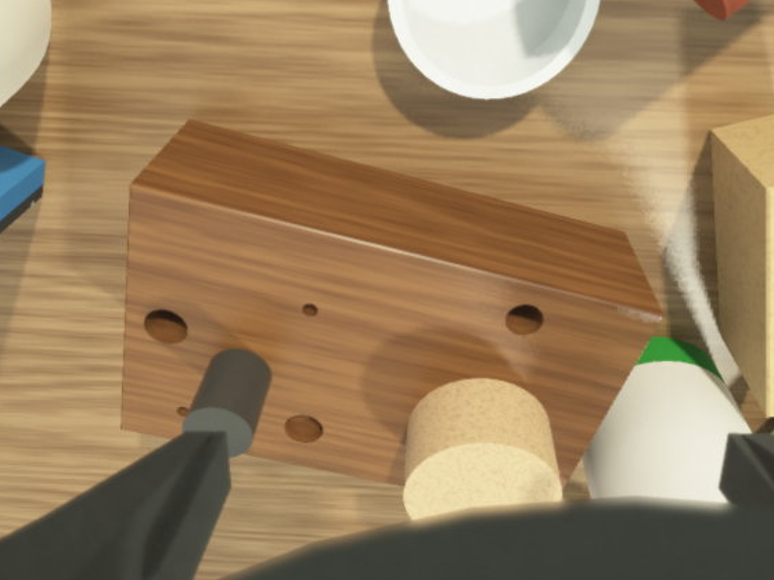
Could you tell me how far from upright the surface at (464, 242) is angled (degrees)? 0
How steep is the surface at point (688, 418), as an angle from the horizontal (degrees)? 90
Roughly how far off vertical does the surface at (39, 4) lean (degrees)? 8
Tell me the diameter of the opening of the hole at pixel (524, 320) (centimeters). 1
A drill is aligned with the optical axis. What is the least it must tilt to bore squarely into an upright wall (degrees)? 56
